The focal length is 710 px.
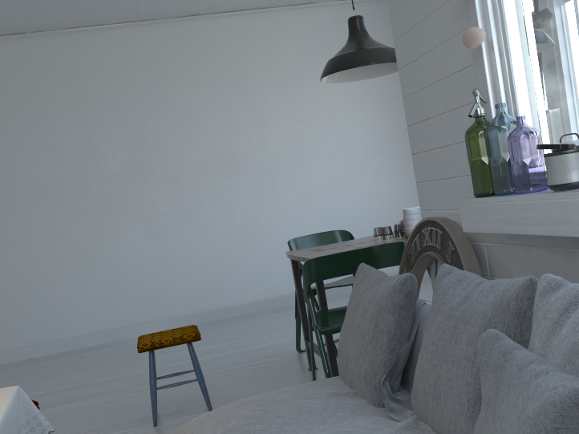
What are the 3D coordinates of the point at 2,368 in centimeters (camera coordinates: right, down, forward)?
(-317, 168, 799)

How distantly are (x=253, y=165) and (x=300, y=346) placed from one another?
330 cm

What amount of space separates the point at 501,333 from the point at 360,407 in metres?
0.97

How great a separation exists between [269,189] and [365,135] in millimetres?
1426

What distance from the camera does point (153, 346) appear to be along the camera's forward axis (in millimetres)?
4694

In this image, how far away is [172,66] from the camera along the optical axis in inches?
341

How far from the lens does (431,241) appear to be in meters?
3.45

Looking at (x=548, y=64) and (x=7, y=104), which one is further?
(x=7, y=104)

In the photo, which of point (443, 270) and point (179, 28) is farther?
point (179, 28)

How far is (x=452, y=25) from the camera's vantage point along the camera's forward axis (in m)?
3.00

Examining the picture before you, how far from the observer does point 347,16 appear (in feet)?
29.8

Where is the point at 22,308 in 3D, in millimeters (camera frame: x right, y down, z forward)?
(-3075, 1057, 8342)

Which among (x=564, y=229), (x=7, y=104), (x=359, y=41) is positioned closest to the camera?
(x=564, y=229)

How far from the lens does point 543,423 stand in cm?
137

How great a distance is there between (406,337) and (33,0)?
20.0 ft

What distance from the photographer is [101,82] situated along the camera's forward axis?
851 centimetres

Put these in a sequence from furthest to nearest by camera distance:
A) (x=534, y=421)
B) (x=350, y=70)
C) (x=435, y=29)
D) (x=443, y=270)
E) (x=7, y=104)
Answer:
(x=7, y=104)
(x=350, y=70)
(x=435, y=29)
(x=443, y=270)
(x=534, y=421)

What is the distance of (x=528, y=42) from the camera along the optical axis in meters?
2.57

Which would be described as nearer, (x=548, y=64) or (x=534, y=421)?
(x=534, y=421)

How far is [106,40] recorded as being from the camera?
28.0 feet

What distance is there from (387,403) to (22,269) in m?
6.80

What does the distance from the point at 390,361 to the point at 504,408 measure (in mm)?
1034

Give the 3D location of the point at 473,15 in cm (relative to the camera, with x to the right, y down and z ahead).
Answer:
(72, -79, 279)
